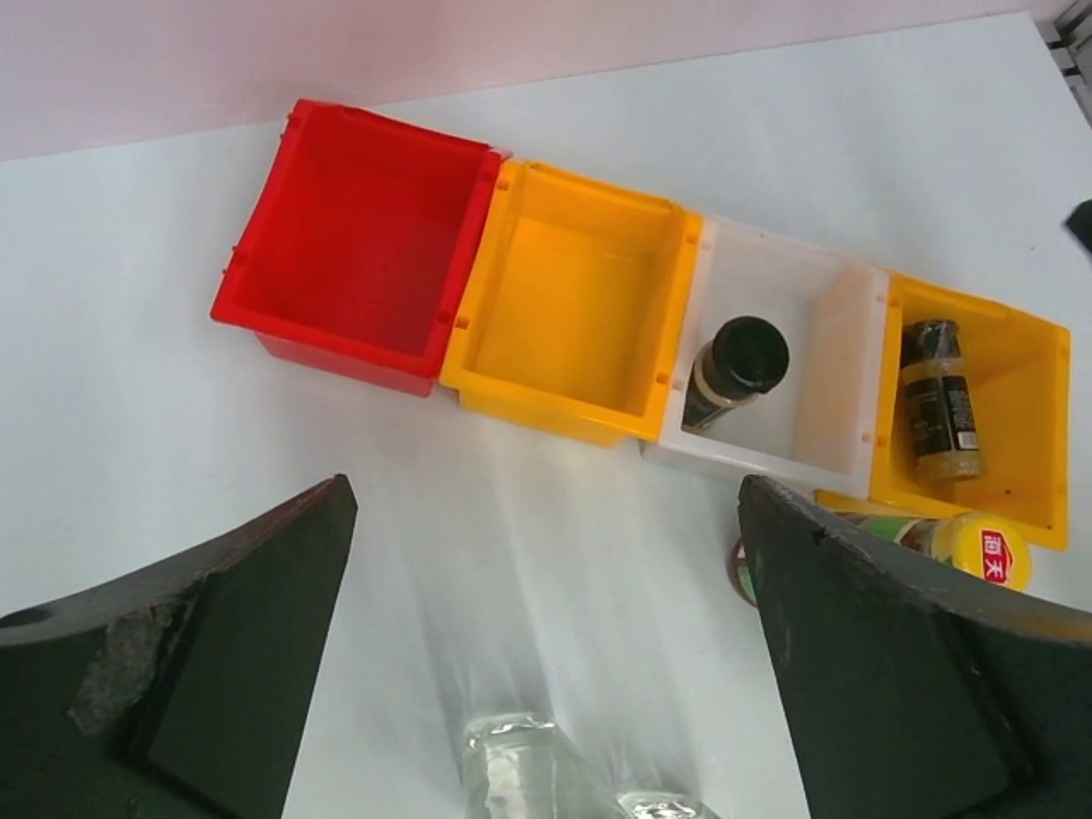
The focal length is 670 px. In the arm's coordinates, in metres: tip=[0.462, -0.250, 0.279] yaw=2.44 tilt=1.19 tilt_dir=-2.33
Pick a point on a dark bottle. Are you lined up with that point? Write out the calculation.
Dark bottle: pixel (741, 365)
Where the gripper would land, going straight down: (486, 577)
Error right in the picture ≈ 0.120 m
Error up in the picture ≈ 0.098 m
Picture right, in the arm's axes = (cos(yaw), sin(yaw)) = (cos(2.44), sin(2.44)) = (-0.764, 0.645)
Picture up, in the arm's axes = (-sin(yaw), cos(yaw)) = (-0.645, -0.764)
Move = error right × picture right + error up × picture up = 0.120 × (-0.764, 0.645) + 0.098 × (-0.645, -0.764) = (-0.155, 0.003) m
Target = tip + move = (0.462, -0.250) + (-0.155, 0.003) = (0.307, -0.247) m
Length of the move = √((-0.155)² + 0.003²) = 0.155 m
Lined up (within 0.02 m)? 0.155 ≥ 0.02, so no
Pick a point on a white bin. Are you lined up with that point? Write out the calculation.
White bin: pixel (806, 434)
Where the gripper would land, going straight down: (486, 577)
Error right in the picture ≈ 0.200 m
Error up in the picture ≈ 0.089 m
Picture right, in the arm's axes = (cos(yaw), sin(yaw)) = (cos(2.44), sin(2.44)) = (-0.764, 0.645)
Picture up, in the arm's axes = (-sin(yaw), cos(yaw)) = (-0.645, -0.764)
Move = error right × picture right + error up × picture up = 0.200 × (-0.764, 0.645) + 0.089 × (-0.645, -0.764) = (-0.210, 0.061) m
Target = tip + move = (0.462, -0.250) + (-0.210, 0.061) = (0.252, -0.189) m
Length of the move = √((-0.210)² + 0.061²) = 0.219 m
Lined up (within 0.02 m)? 0.219 ≥ 0.02, so no
